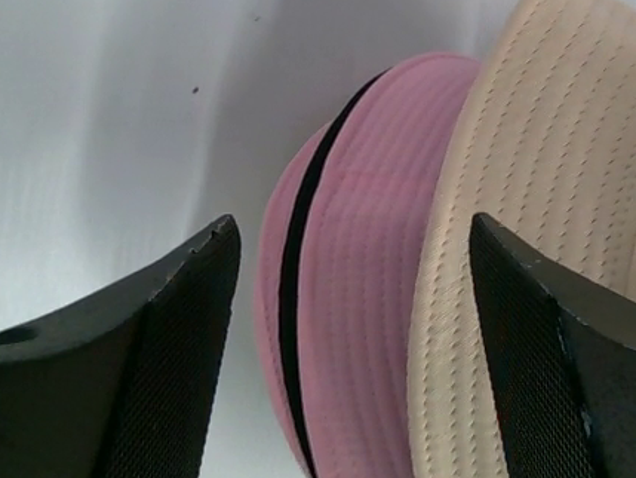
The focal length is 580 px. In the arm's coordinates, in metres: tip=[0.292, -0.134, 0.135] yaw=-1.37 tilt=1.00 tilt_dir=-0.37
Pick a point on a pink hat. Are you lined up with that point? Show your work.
Pink hat: at (300, 242)
Spot straight below the gripper: (171, 177)
Gap right in the picture ~ 0.022 m
Gap up in the picture ~ -0.020 m
Picture right, in the arm's axes = (cos(yaw), sin(yaw)) = (cos(-1.37), sin(-1.37)) = (0.199, -0.980)
Picture up, in the arm's axes = (-sin(yaw), cos(yaw)) = (0.980, 0.199)
Move = gap right * picture right + gap up * picture up = 0.022 * (0.199, -0.980) + (-0.020) * (0.980, 0.199) = (-0.015, -0.026) m
Target = tip + move = (0.292, -0.134) + (-0.015, -0.026) = (0.277, -0.160) m
Length of the move = sqrt((-0.015)**2 + (-0.026)**2) = 0.030 m
Lined up (within 0.02 m)? 0.030 >= 0.02, so no
